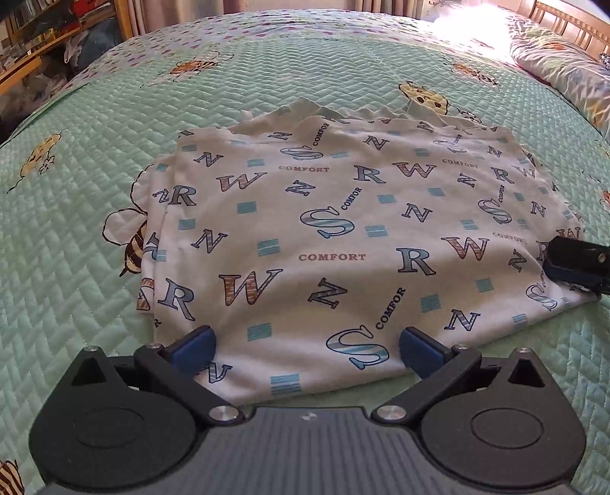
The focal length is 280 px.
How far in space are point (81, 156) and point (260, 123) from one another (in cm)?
23.3

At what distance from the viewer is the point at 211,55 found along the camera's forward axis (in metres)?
0.444

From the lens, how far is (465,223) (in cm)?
18.3

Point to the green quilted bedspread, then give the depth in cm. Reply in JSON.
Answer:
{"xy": [76, 266], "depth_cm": 16.5}

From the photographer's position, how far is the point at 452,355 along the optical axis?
9.3cm

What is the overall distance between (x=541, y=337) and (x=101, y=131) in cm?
51.0

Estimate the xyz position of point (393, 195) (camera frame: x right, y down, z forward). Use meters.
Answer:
(0.061, -0.049, 0.196)

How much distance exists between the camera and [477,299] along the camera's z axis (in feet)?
0.500

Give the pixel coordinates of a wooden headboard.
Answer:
(564, 27)

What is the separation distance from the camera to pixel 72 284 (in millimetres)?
157

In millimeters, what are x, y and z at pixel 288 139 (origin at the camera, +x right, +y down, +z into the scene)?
(-18, -110, 237)

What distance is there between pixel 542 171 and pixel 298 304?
314 millimetres

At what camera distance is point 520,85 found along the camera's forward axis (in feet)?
1.540

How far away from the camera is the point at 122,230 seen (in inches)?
7.17

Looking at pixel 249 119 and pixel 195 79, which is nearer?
pixel 249 119

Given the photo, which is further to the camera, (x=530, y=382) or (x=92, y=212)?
(x=92, y=212)

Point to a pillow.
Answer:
[564, 64]

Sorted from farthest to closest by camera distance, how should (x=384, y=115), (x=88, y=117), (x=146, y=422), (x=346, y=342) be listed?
(x=88, y=117) > (x=384, y=115) > (x=346, y=342) > (x=146, y=422)

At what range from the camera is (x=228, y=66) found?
38.2cm

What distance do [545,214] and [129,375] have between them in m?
0.313
